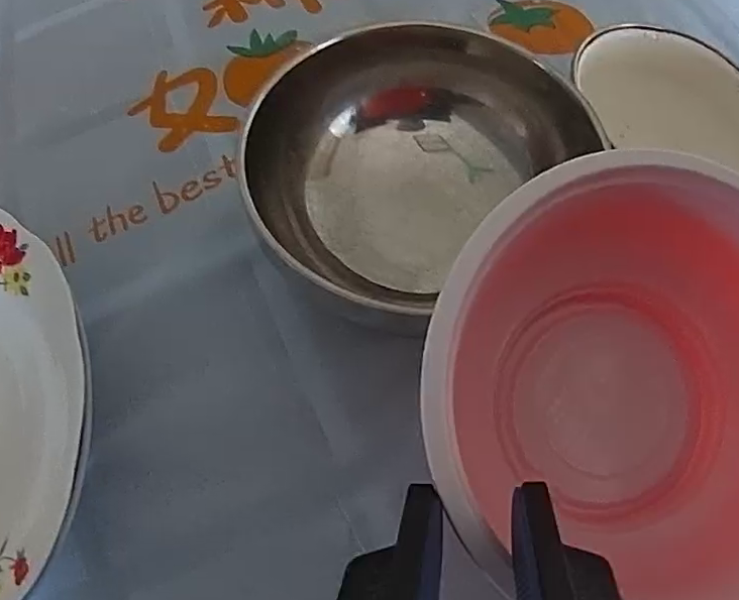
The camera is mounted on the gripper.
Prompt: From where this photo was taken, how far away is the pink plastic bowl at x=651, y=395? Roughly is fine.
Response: approx. 16cm

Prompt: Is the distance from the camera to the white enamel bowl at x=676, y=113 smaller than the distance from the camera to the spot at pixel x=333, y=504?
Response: no

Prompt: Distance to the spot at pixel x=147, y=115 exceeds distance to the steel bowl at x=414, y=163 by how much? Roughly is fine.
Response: approx. 5cm

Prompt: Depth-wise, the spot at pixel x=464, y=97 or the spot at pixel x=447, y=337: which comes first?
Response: the spot at pixel x=447, y=337

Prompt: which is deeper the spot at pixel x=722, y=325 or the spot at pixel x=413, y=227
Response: the spot at pixel x=413, y=227

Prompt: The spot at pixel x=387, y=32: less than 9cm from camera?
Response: no

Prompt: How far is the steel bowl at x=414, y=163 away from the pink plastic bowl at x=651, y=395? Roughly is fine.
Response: approx. 12cm

